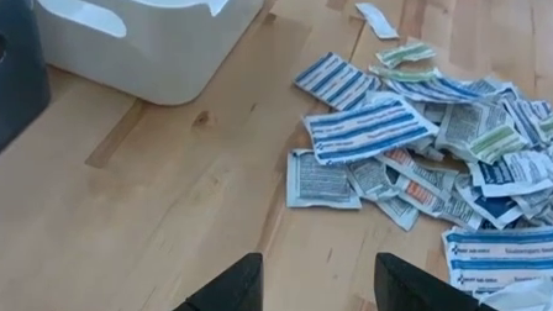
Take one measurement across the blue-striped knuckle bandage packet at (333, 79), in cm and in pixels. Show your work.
Real span ≈ 5.1 cm
Endpoints: (309, 66), (363, 97)
Apparent span = √((363 - 309)² + (97 - 66)²) = 62 px
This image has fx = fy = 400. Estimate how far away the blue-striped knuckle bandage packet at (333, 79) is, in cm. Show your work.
Depth = focal length × real span / apparent span = 400 × 5.1 / 62 = 32.9 cm
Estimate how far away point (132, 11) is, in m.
0.216
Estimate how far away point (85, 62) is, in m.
0.259
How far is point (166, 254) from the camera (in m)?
0.210
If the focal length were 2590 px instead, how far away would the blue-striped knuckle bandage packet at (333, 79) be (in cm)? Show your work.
Depth = focal length × real span / apparent span = 2590 × 5.1 / 62 = 213.0 cm
